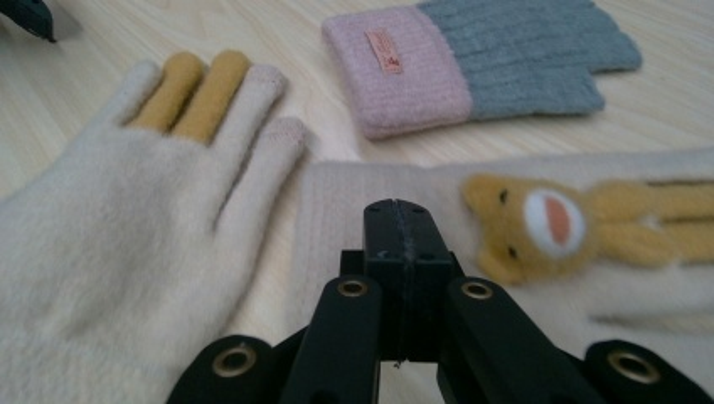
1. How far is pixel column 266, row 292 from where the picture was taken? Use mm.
143
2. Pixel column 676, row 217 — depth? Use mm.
140
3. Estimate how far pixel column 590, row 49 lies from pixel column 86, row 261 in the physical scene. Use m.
0.246
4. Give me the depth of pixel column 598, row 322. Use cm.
10.9
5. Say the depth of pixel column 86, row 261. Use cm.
12.4
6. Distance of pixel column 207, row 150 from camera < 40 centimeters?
Yes
